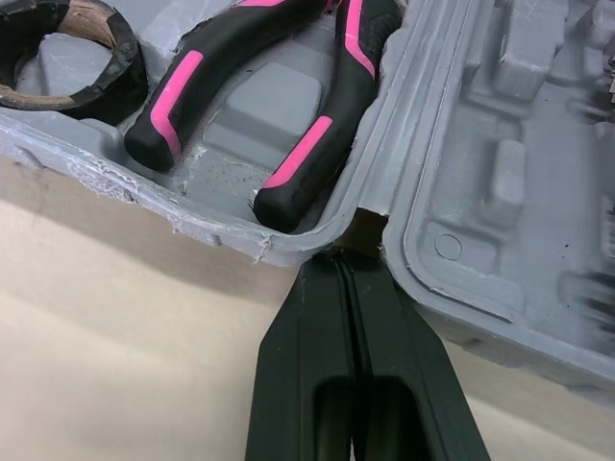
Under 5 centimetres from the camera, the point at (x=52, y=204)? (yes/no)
No
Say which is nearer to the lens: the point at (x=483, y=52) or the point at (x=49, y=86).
The point at (x=49, y=86)
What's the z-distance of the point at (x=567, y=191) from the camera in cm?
About 10.9 centimetres
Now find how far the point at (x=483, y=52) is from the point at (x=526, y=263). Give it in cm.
About 7.7 centimetres
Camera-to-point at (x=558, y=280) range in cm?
About 9.6 centimetres
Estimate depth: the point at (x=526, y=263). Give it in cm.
About 9.7 centimetres
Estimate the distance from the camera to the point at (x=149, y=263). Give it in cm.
About 9.6 centimetres
